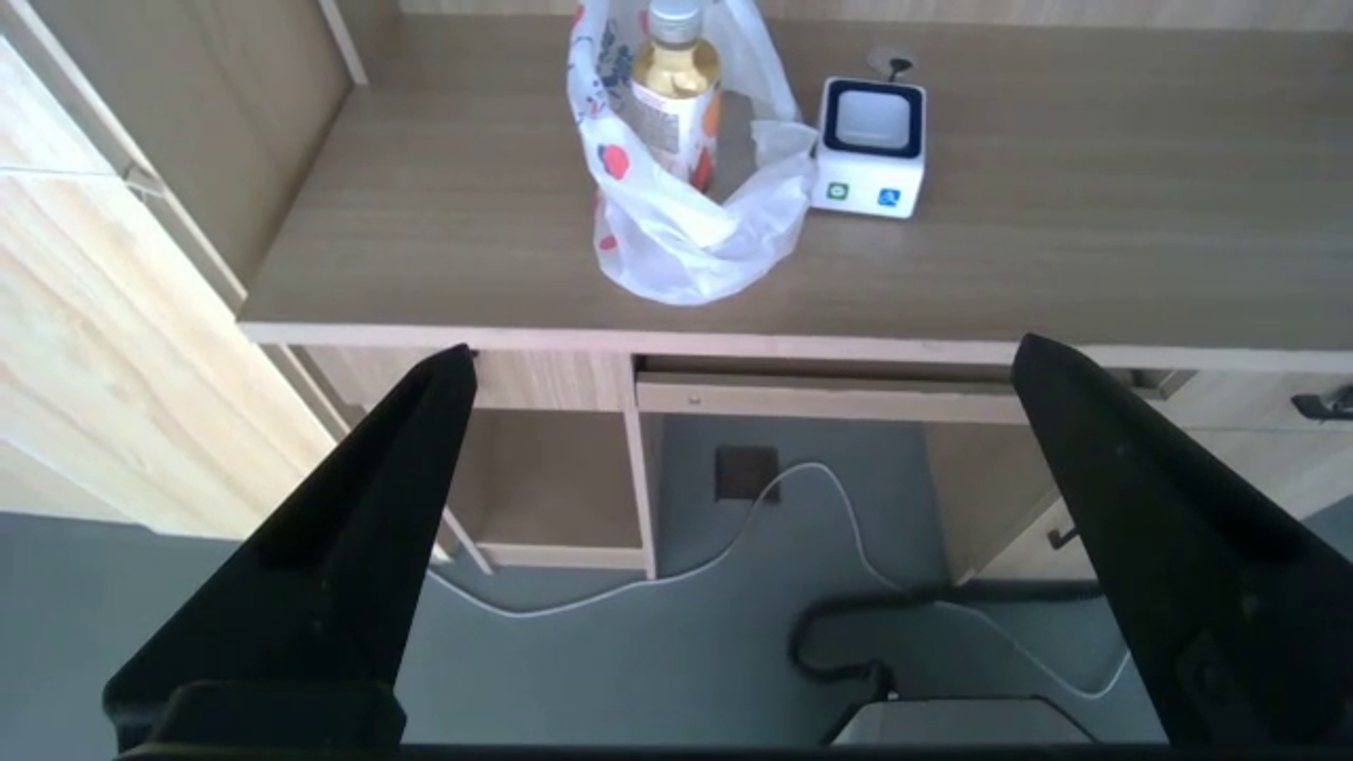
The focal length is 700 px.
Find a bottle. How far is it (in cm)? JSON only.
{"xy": [673, 85], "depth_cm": 52.2}
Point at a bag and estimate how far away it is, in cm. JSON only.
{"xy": [688, 250], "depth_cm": 51.5}
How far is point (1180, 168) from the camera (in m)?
0.674
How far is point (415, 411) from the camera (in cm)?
10.8
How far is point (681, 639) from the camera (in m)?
1.108
